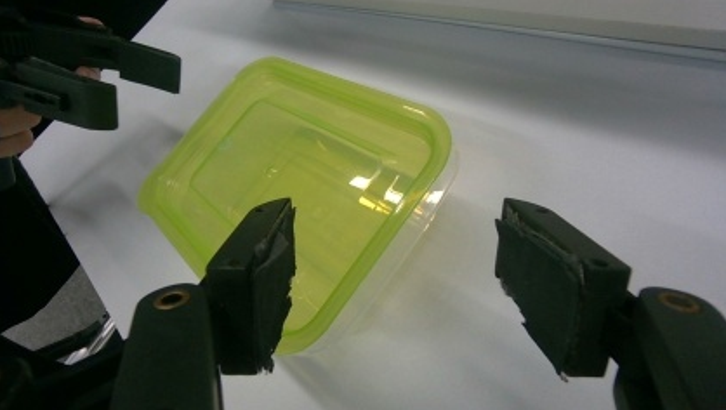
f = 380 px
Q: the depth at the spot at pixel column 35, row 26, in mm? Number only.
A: 218
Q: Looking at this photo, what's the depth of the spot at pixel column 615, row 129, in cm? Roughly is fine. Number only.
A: 17
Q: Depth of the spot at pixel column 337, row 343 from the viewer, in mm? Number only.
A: 177
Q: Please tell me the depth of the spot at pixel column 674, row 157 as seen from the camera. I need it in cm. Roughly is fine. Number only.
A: 15
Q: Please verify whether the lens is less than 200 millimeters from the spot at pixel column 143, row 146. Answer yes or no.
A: No.
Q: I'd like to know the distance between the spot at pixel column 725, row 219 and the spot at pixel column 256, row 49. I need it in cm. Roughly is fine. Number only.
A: 33
